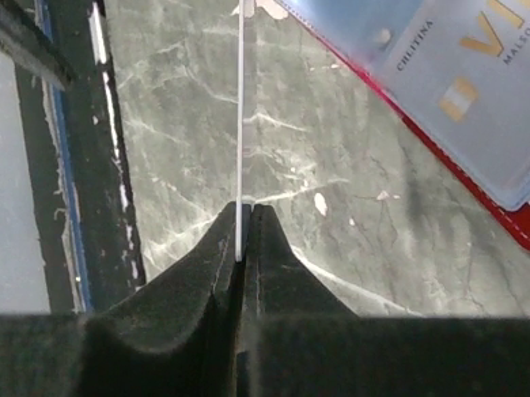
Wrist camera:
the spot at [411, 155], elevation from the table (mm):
0
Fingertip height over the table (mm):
69
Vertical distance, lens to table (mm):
168
